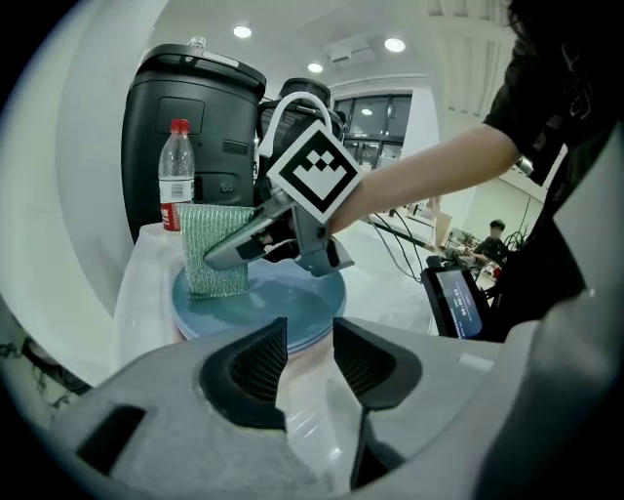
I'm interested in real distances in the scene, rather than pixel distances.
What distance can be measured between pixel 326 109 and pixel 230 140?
38.8cm

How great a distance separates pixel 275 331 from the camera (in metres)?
0.087

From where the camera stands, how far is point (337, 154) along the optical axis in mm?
112

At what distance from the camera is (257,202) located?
897 millimetres

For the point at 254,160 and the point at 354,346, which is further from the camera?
the point at 254,160

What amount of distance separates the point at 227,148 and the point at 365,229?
2.086 ft

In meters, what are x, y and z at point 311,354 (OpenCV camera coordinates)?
(-0.001, 0.123, 0.144)

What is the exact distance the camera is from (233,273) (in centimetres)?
17.7

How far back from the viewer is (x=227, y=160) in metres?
0.486

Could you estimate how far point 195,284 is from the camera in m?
0.156

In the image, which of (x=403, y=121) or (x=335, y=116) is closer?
(x=335, y=116)

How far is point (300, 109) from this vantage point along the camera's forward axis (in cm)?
62.2

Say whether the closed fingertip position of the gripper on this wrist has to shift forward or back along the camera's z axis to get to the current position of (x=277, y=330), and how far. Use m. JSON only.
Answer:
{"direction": "back", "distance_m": 0.020}

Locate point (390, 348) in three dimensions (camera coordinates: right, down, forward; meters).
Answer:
(0.038, 0.050, 0.058)

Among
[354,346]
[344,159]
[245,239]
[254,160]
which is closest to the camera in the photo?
[354,346]

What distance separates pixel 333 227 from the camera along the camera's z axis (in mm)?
152

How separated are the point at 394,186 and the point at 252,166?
670 millimetres

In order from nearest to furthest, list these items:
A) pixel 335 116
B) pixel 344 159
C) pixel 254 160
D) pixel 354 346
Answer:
1. pixel 354 346
2. pixel 344 159
3. pixel 254 160
4. pixel 335 116

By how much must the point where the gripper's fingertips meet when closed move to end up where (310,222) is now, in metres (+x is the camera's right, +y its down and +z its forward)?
(-0.010, -0.075, 0.019)

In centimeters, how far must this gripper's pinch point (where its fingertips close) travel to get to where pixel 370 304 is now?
16.5

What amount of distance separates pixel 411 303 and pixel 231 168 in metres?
0.727

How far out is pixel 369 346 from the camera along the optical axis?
0.068 metres

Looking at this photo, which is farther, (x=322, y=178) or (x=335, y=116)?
(x=335, y=116)

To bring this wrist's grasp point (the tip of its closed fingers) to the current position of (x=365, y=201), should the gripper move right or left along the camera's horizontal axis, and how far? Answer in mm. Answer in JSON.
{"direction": "right", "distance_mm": 44}

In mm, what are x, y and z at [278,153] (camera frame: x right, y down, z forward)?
(-207, -561, 796)

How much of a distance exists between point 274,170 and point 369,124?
6516 mm

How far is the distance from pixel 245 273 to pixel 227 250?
0.183 feet
